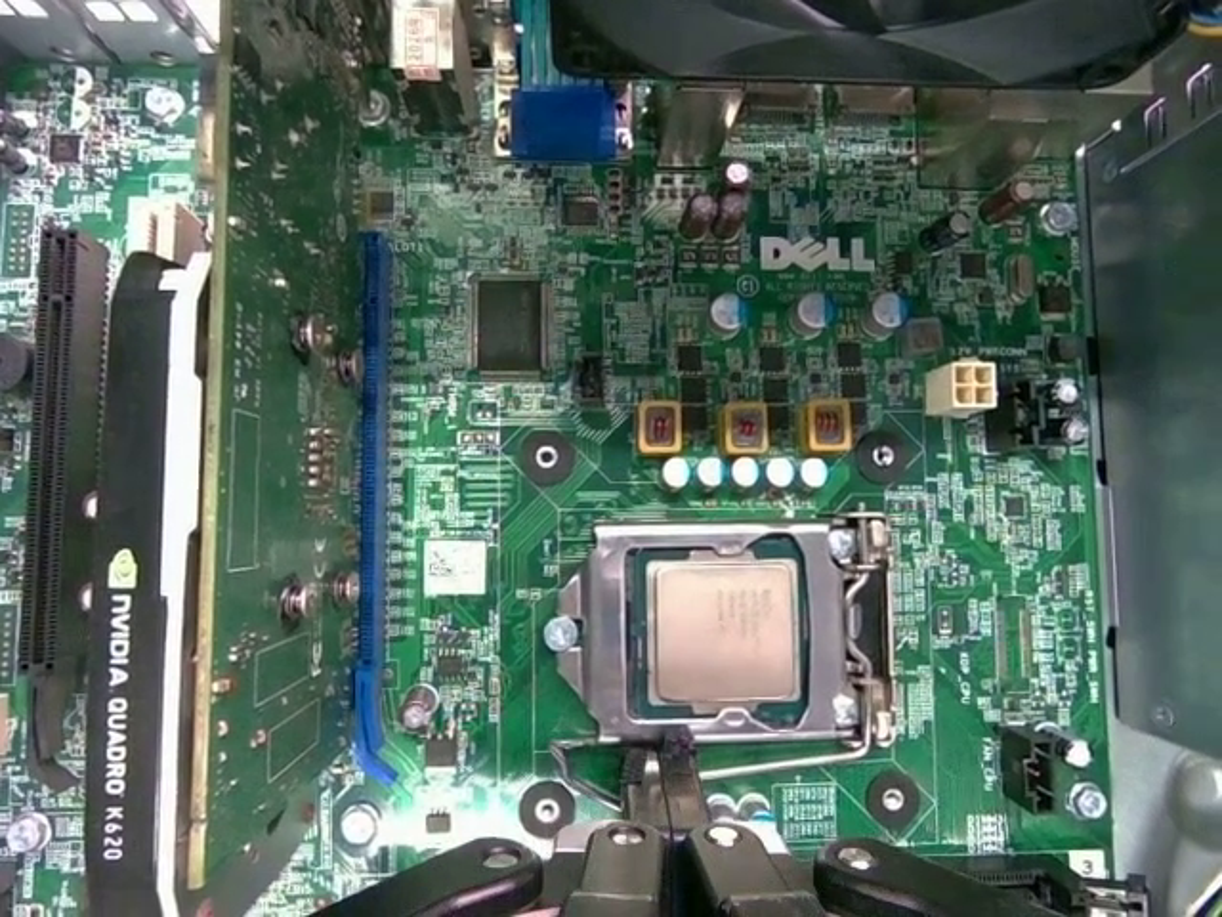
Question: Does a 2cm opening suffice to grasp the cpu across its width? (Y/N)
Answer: N

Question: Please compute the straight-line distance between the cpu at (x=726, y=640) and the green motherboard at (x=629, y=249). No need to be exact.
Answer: Approx. 9cm

